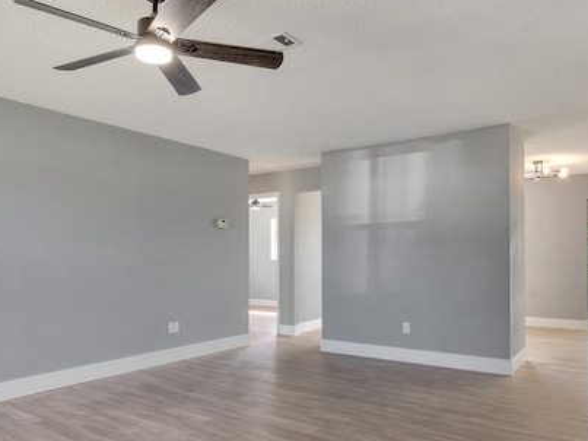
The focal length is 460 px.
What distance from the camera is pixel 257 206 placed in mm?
10446

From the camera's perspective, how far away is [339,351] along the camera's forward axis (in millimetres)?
5882

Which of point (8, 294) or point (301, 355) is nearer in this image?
point (8, 294)

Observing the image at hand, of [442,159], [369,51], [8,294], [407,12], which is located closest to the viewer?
[407,12]

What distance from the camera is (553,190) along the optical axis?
831 cm

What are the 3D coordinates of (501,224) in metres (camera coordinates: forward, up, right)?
(5.03, -0.05, 2.13)

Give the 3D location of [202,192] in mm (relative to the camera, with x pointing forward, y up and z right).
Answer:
(5816, 356, -1186)

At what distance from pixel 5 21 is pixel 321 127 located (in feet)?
10.2

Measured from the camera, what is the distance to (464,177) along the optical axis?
5255mm

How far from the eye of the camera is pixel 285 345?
6.35 m

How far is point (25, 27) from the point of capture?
2.63m

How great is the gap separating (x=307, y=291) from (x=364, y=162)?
257cm

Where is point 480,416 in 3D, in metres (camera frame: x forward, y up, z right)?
(3.56, -1.50, 1.40)

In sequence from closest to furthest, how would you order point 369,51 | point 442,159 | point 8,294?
1. point 369,51
2. point 8,294
3. point 442,159

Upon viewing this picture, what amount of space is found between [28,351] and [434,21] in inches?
159

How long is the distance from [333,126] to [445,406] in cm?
286

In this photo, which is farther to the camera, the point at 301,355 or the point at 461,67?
the point at 301,355

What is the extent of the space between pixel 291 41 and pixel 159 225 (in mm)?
2972

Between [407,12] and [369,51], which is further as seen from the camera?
[369,51]

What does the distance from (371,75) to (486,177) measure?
7.35ft

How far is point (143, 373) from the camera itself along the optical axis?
4.65 m

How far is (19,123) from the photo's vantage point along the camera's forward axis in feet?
12.9

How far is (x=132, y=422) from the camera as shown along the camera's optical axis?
3210mm
